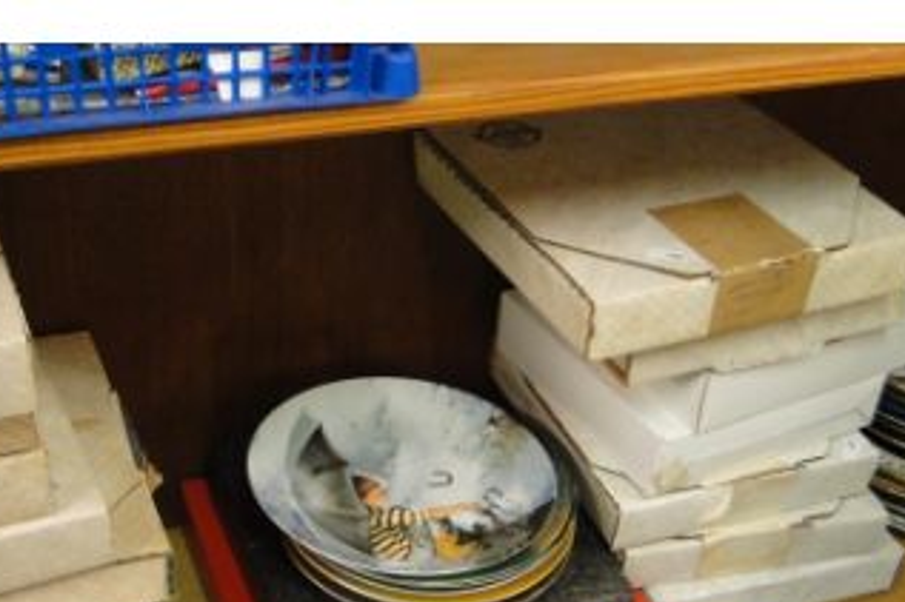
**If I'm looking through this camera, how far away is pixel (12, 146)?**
Depth: 918 mm.

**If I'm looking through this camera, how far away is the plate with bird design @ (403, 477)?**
Depth: 1251 mm.

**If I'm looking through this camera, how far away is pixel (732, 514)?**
Depth: 1277 mm.

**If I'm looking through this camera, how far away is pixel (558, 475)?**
Depth: 1246 mm.

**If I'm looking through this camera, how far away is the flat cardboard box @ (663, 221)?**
Depth: 1141 mm.

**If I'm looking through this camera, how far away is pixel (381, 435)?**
Depth: 1273 mm.

